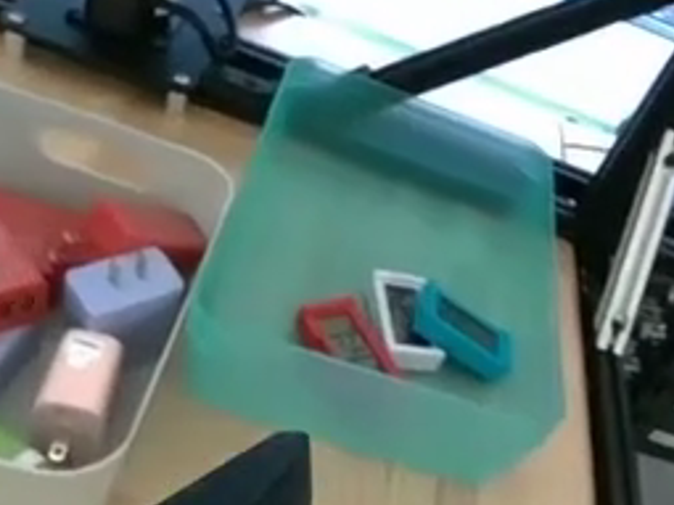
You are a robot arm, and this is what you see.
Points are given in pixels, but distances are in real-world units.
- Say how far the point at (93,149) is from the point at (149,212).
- The distance from the point at (93,149) to the point at (149,212) is 4.6 cm.
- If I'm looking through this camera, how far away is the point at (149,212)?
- Measured from the camera, the point at (149,212) is 43.4 cm away.
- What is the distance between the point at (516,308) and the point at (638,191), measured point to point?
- Measured point to point, the point at (516,308) and the point at (638,191) are 13.4 cm apart.
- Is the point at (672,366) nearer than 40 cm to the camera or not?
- No.
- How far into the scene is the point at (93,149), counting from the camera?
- The distance between the lens and the point at (93,149) is 44.8 cm.
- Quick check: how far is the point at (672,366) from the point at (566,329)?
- Measured point to point, the point at (672,366) and the point at (566,329) are 18.0 cm apart.
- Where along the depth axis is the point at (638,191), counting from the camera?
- The scene depth at the point at (638,191) is 57.9 cm.
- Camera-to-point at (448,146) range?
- In this image, the depth of the point at (448,146) is roughly 60.2 cm.
